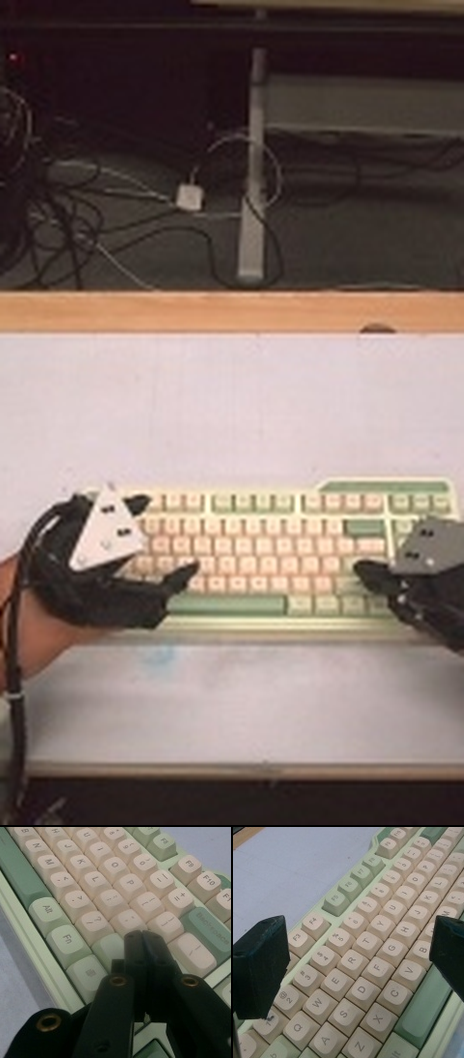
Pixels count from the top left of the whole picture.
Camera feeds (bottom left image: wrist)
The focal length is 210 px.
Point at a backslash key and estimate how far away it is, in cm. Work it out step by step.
Location: (192, 953)
Opposite edges: (177, 938), (209, 972)
Span in pixels = √((209 − 177)² + (972 − 938)²) = 47 px
Real span ≈ 2.6 cm
Depth = focal length × real span / span in pixels = 210 × 2.6 / 47 = 11.6 cm
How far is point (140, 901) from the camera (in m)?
0.134
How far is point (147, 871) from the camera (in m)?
0.145
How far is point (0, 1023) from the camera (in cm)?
11.3
